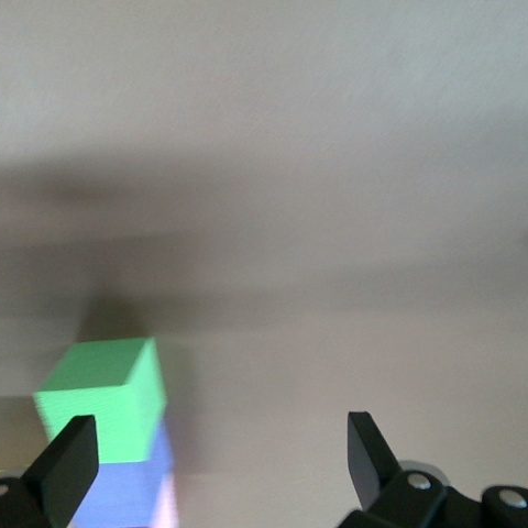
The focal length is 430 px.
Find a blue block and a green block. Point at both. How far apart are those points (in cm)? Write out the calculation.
Blue block: at (120, 499), depth ≈ 29.2 cm
Green block: at (110, 380), depth ≈ 25.3 cm
Offset in the image plane ≈ 9.4 cm
Depth offset = 29.2 - 25.3 = 3.9 cm
Total distance = √(offset in the image plane² + depth offset²) = √(9.4² + 3.9²) = 10.2 cm
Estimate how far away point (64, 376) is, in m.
0.263
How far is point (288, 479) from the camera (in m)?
0.356
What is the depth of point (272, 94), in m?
0.257
